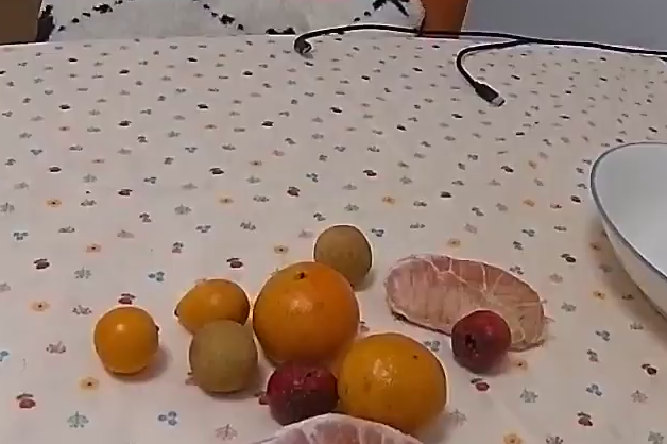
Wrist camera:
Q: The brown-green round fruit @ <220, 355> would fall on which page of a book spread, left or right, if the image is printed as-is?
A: left
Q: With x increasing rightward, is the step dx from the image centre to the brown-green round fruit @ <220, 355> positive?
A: no
